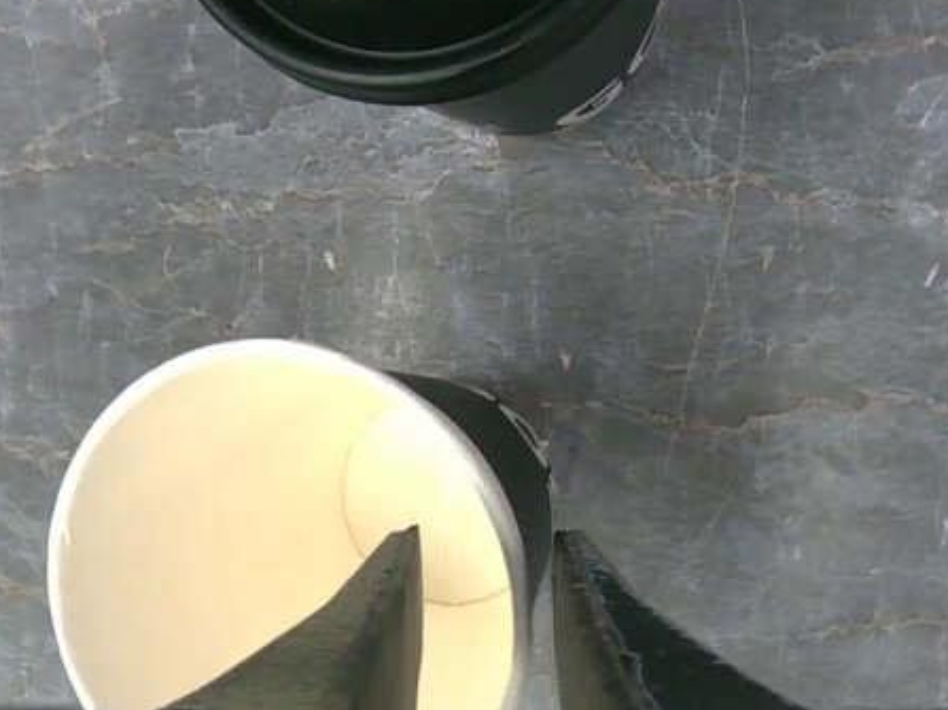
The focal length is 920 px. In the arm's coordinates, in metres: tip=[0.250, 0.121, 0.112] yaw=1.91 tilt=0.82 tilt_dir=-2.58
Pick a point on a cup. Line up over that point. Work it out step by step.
Cup: at (272, 452)
Where the gripper would land: (579, 472)
Gap right in the image: about -0.056 m
Gap up in the image: about 0.011 m
Image right, in the arm's axes = (cos(yaw), sin(yaw)) = (cos(1.91), sin(1.91)) = (-0.333, 0.943)
Image up, in the arm's axes = (-sin(yaw), cos(yaw)) = (-0.943, -0.333)
Move = gap right * image right + gap up * image up = -0.056 * (-0.333, 0.943) + 0.011 * (-0.943, -0.333) = (0.008, -0.056) m
Goal = tip + move = (0.250, 0.121) + (0.008, -0.056) = (0.258, 0.065) m
Distance to move = sqrt(0.008^2 + (-0.056)^2) = 0.057 m
Lined up before moving (within 0.02 m)? 0.057 >= 0.02, so no
